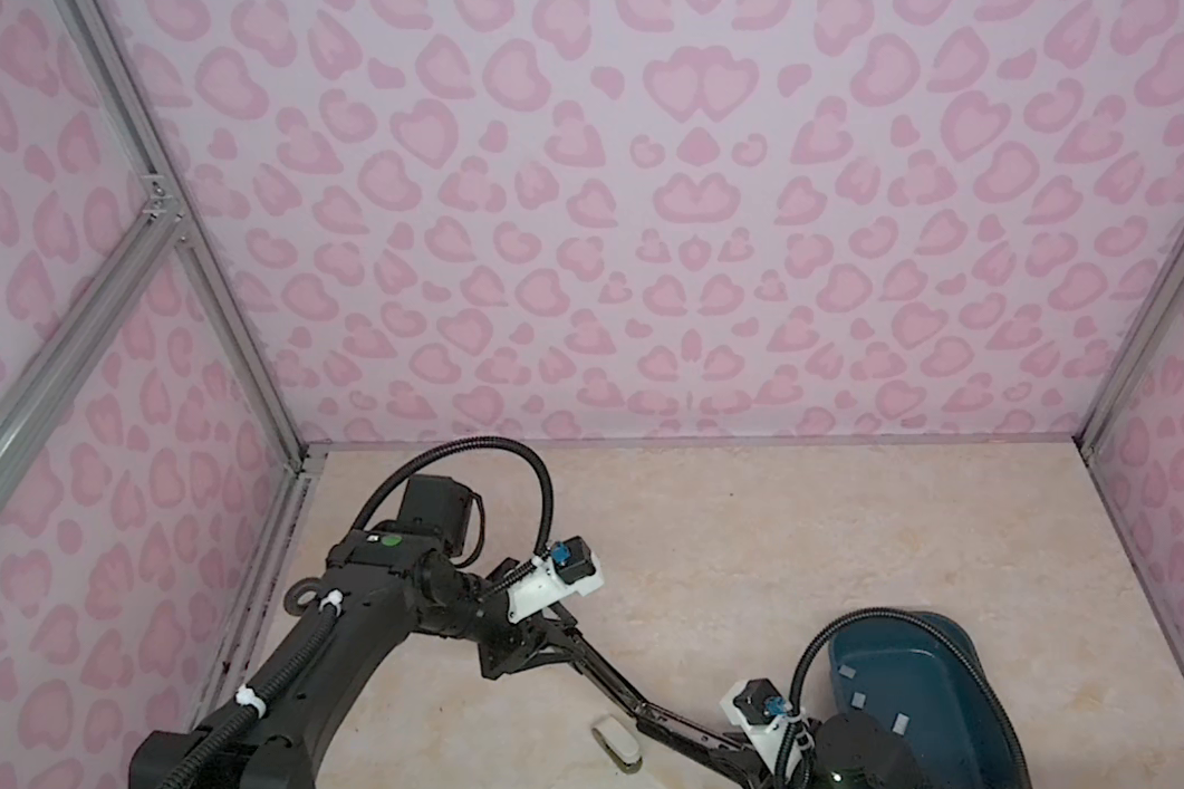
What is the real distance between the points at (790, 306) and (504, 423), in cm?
44.9
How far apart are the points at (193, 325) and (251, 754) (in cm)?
75.7
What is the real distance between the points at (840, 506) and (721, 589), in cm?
22.7
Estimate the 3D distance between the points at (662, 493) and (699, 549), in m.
0.11
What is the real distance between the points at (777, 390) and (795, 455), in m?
0.10
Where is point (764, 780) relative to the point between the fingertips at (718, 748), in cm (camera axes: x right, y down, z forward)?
3.4, 0.4, -8.8
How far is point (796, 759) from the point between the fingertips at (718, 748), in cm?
10.3
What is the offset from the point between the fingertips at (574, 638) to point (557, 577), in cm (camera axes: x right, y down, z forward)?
-0.5, -7.0, -10.9
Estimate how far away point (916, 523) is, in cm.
114.0
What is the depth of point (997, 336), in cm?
113.1
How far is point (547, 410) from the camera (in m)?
1.23
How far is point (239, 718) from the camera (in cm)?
46.6
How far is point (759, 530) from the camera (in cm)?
114.0
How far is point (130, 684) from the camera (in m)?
0.91
